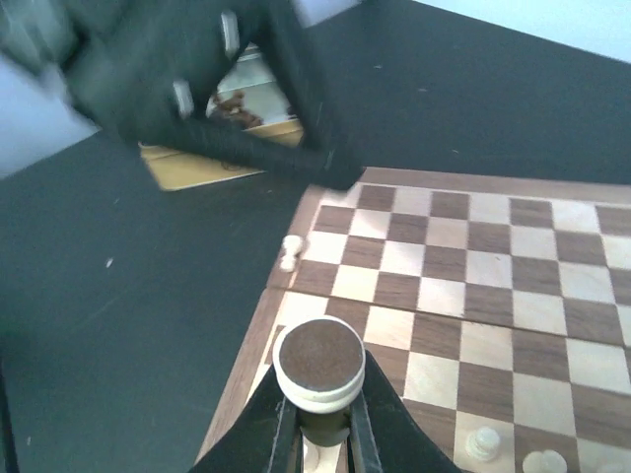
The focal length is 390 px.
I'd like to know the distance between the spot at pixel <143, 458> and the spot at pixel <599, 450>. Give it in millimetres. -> 270 millimeters
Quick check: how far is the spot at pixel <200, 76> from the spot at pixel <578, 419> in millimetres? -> 251 millimeters
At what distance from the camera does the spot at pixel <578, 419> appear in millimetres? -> 209 millimeters
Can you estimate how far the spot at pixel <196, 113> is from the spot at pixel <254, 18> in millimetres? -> 32 millimeters
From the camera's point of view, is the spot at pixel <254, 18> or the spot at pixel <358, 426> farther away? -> The spot at pixel <254, 18>
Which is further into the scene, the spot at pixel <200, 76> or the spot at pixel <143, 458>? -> The spot at pixel <143, 458>
